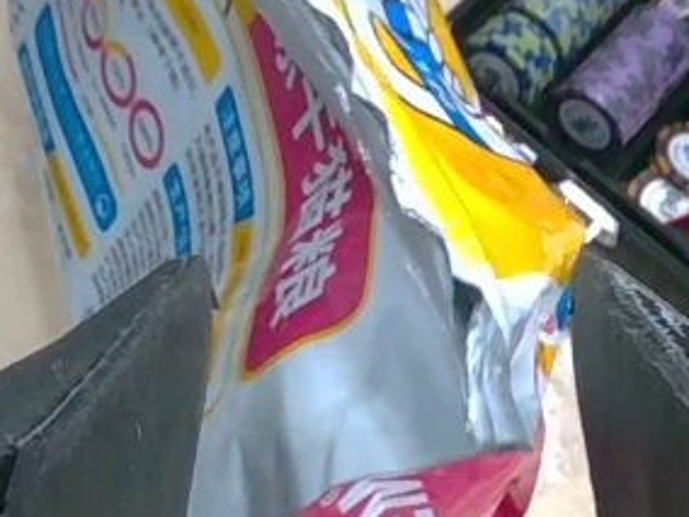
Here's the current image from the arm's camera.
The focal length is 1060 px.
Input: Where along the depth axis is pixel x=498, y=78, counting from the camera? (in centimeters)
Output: Roughly 45.1 cm
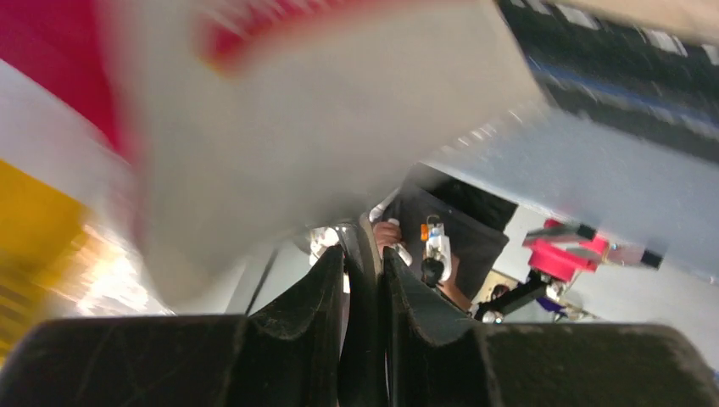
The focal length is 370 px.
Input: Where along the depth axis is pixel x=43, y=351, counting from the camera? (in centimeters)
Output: Roughly 3.2 cm
